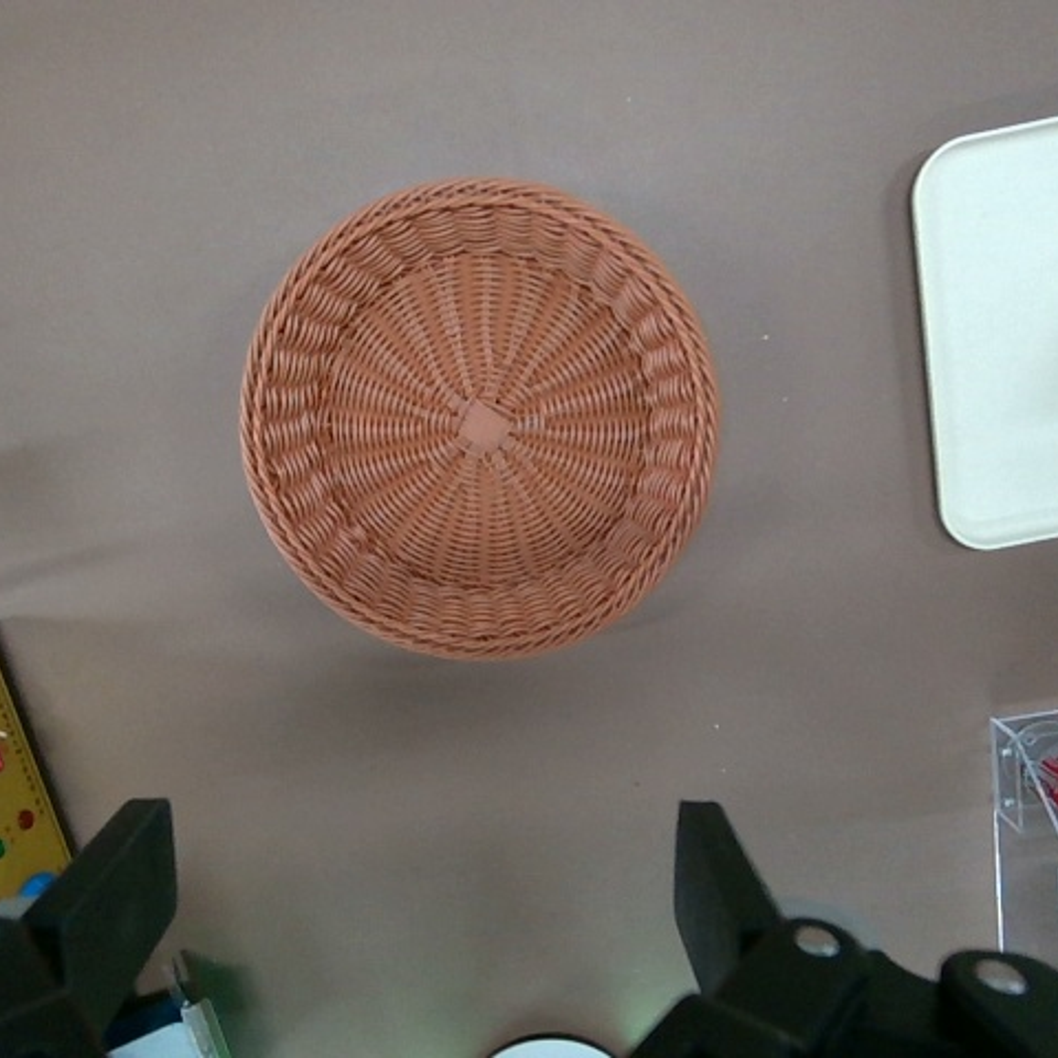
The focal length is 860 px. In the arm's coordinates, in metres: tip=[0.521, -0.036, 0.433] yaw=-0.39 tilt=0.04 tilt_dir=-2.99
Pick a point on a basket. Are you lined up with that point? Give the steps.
Basket: at (479, 419)
Going straight down, the gripper lands at: (496, 501)
Gap right in the image ~ -0.011 m
Gap up in the image ~ 0.055 m
Image right, in the arm's axes = (cos(yaw), sin(yaw)) = (cos(-0.39), sin(-0.39)) = (0.925, -0.380)
Image up, in the arm's axes = (-sin(yaw), cos(yaw)) = (0.380, 0.925)
Move = gap right * image right + gap up * image up = -0.011 * (0.925, -0.380) + 0.055 * (0.380, 0.925) = (0.011, 0.055) m
New position = tip + move = (0.521, -0.036) + (0.011, 0.055) = (0.532, 0.019) m
Length of the move = sqrt(0.011**2 + 0.055**2) = 0.056 m
Lined up (within 0.02 m)? 0.056 >= 0.02, so no
